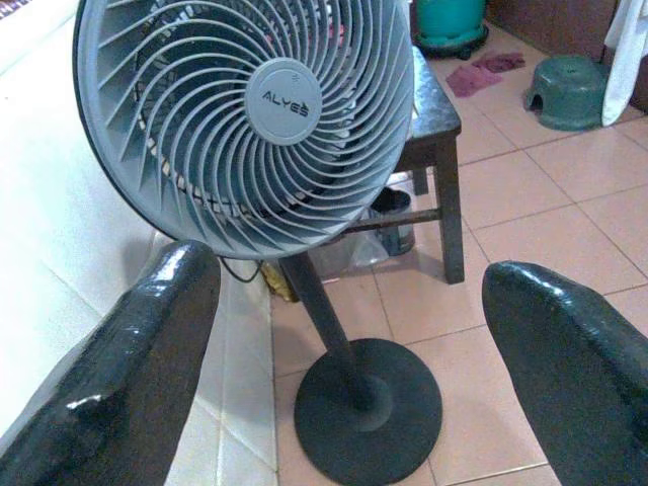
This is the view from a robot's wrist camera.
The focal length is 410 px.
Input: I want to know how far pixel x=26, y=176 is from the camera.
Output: 33.2 cm
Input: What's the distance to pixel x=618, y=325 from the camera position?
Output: 6.6 cm
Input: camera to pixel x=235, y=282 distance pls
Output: 77.6 cm
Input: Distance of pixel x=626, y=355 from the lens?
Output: 6.0 cm
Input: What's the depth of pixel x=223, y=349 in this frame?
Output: 62.6 cm
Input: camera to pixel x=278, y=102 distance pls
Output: 27.5 cm
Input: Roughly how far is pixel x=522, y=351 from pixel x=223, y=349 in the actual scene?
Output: 59.1 cm
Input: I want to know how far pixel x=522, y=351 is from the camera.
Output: 8.7 cm
